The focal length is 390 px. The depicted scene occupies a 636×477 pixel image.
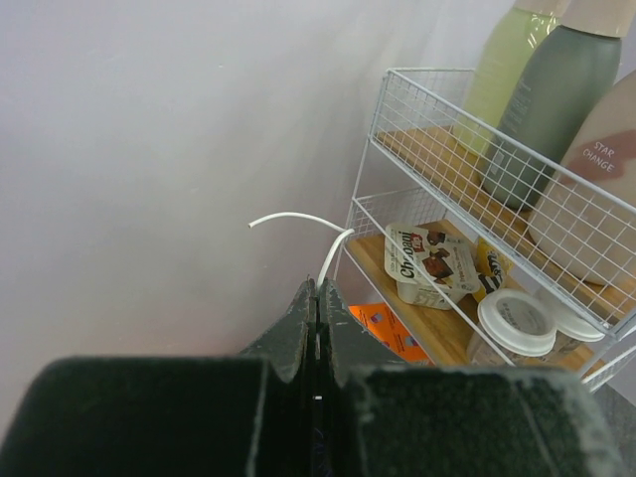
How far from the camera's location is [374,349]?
0.082 meters

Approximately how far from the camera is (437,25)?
0.467 meters

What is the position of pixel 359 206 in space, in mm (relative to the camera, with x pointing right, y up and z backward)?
(43, 41, -485)

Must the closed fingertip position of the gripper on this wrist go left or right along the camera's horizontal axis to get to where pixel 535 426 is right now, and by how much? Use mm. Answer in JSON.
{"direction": "right", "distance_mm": 19}

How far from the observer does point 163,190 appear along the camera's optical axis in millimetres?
390

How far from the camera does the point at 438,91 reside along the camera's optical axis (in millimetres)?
512

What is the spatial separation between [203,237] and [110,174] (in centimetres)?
12.8

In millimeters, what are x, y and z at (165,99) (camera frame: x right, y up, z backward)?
(-140, 123, -341)

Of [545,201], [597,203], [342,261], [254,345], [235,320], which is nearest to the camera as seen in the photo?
[254,345]

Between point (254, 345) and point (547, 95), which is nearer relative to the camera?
point (254, 345)

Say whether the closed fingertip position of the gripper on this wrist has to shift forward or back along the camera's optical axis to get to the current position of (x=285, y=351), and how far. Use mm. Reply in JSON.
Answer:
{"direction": "back", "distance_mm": 68}

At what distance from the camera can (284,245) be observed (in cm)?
54.7

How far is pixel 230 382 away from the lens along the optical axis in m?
0.032

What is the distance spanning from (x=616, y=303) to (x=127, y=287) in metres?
0.455

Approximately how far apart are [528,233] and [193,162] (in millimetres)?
315

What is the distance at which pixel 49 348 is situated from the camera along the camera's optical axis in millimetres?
423

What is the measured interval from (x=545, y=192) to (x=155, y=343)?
0.481 meters

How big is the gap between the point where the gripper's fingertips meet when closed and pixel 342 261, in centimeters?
50.8

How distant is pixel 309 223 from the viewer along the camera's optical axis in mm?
549

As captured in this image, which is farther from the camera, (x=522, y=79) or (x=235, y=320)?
(x=235, y=320)

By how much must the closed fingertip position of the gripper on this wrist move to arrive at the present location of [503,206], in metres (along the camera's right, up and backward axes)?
(0.147, 0.046, -0.165)

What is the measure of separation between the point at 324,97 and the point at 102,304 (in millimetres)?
338

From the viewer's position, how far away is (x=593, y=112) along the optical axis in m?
0.258

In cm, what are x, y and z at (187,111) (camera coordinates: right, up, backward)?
(-12.7, 11.8, -35.8)

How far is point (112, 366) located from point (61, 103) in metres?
0.345

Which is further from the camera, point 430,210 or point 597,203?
point 430,210

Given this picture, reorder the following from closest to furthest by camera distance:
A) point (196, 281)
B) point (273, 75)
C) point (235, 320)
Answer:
point (273, 75) < point (196, 281) < point (235, 320)
